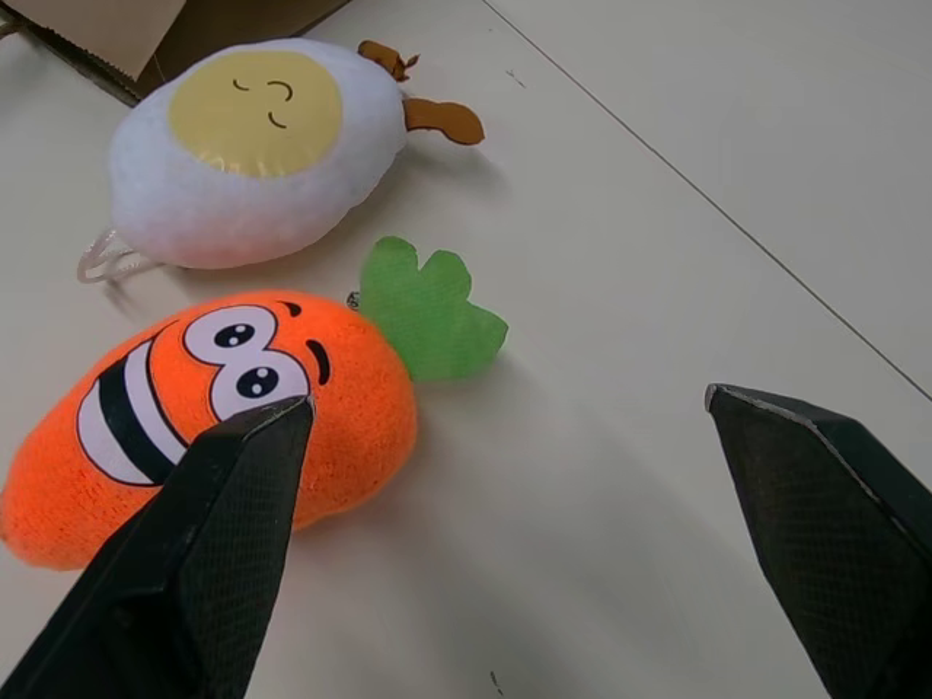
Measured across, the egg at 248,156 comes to 6.7 centimeters.
